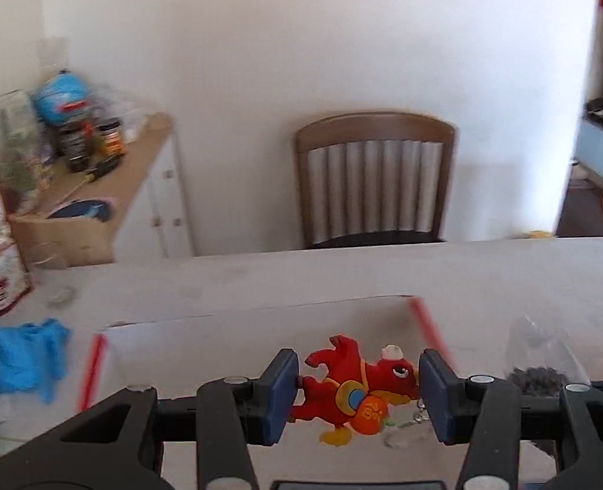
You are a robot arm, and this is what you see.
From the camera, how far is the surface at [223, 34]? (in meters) 1.052 meters
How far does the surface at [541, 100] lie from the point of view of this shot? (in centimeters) 120.4 centimeters
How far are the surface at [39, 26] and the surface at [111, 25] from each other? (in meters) 0.217 meters
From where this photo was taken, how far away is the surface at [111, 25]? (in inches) 39.3 inches
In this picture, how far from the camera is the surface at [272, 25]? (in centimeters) 105.0 centimeters
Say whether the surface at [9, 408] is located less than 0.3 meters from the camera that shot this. No
